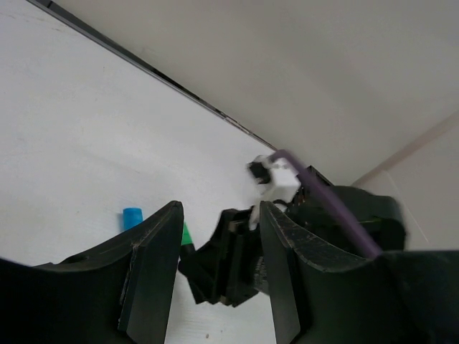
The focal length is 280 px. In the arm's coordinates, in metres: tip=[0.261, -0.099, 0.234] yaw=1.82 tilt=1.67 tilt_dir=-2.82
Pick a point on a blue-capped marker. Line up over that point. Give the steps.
Blue-capped marker: at (133, 216)
Where the gripper would land: (81, 324)
Error right in the picture ≈ 0.012 m
Error up in the picture ≈ 0.130 m
Picture right, in the arm's axes = (cos(yaw), sin(yaw)) = (cos(1.82), sin(1.82)) = (-0.247, 0.969)
Picture up, in the arm's axes = (-sin(yaw), cos(yaw)) = (-0.969, -0.247)
Move = error right · picture right + error up · picture up = 0.012 · (-0.247, 0.969) + 0.130 · (-0.969, -0.247) = (-0.129, -0.020) m
Target = tip + move = (0.261, -0.099) + (-0.129, -0.020) = (0.132, -0.119) m
Length of the move = √((-0.129)² + (-0.020)²) = 0.131 m
Lined up before the move (within 0.02 m)? 0.131 ≥ 0.02, so no
